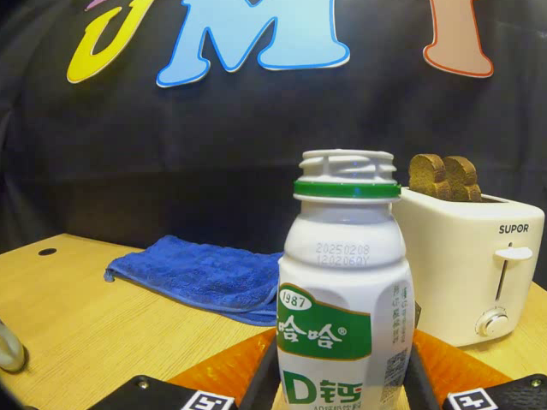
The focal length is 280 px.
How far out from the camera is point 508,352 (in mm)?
157

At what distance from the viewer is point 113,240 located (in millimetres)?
573

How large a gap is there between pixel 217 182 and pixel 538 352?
52.5cm

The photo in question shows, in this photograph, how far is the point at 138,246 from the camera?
55.9 centimetres

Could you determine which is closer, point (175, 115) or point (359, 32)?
point (359, 32)

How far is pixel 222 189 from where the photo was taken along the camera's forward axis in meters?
0.47

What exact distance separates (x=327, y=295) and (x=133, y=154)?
52.9 centimetres

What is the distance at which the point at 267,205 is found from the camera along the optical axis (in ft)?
1.49

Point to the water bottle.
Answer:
[344,301]

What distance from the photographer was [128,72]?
0.45 meters

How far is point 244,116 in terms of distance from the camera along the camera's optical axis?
42.0 cm

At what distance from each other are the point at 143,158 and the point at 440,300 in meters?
0.53

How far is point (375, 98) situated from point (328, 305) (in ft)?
1.31

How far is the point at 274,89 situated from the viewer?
1.309 ft

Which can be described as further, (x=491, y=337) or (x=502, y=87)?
(x=502, y=87)

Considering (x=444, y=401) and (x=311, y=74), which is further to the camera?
(x=311, y=74)

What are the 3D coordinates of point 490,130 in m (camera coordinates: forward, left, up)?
(0.344, -0.361, 0.153)

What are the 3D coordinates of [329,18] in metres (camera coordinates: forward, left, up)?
(0.356, -0.069, 0.359)
